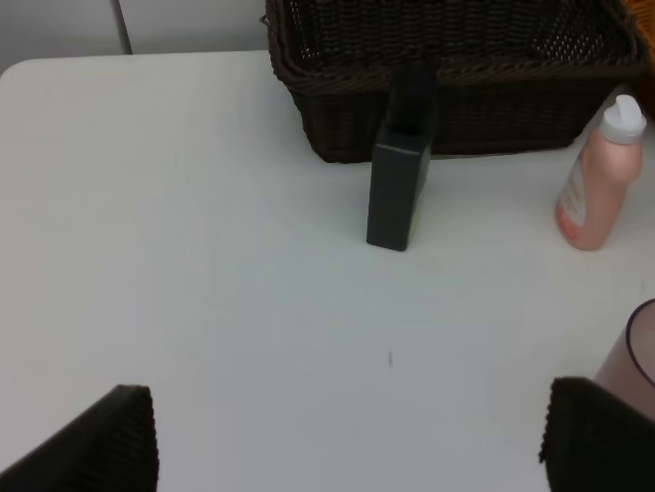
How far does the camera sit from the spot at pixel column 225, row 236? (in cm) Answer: 49.3 centimeters
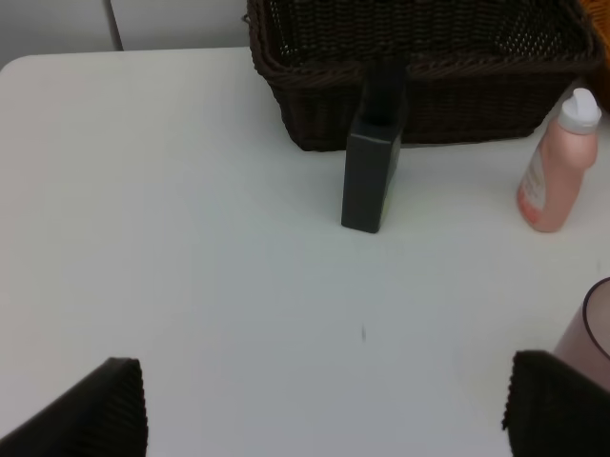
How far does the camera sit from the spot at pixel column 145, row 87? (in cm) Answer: 61.0 centimeters
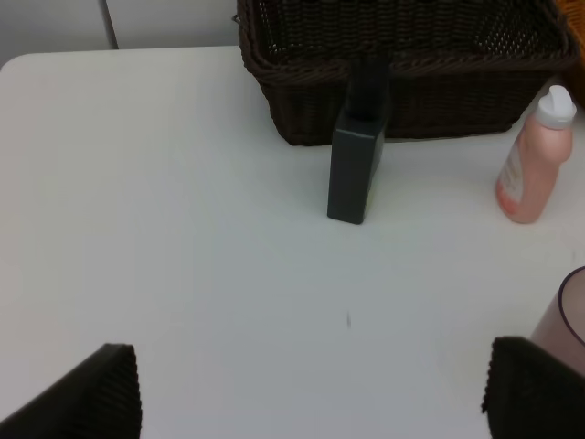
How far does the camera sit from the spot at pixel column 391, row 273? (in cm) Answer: 45.3 centimeters
